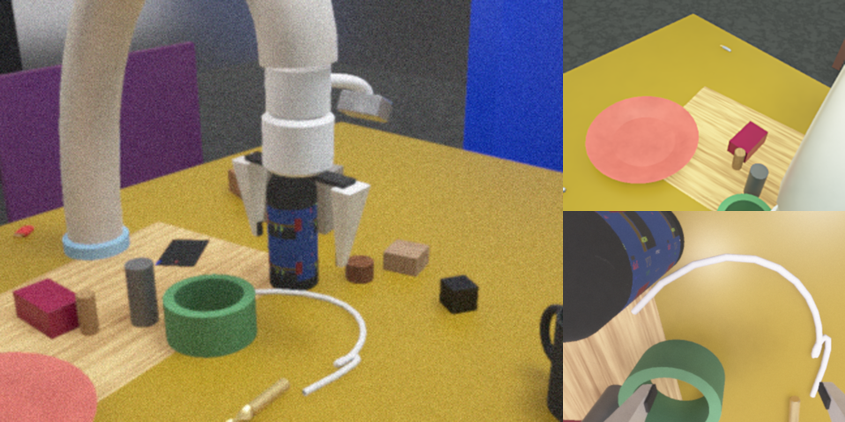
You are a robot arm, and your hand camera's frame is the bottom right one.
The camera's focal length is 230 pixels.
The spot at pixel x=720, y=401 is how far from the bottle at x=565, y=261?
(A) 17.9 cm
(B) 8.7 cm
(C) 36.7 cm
(A) 17.9 cm
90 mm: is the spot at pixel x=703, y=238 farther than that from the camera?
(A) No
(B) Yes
(B) Yes
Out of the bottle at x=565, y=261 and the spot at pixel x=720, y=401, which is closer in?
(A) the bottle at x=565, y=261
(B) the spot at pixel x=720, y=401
(A) the bottle at x=565, y=261
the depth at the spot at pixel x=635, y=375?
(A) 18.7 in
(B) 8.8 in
(B) 8.8 in
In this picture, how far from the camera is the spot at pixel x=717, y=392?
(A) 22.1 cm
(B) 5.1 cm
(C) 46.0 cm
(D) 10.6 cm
(A) 22.1 cm
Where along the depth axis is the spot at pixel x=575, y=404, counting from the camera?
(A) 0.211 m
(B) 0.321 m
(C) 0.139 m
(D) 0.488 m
(B) 0.321 m
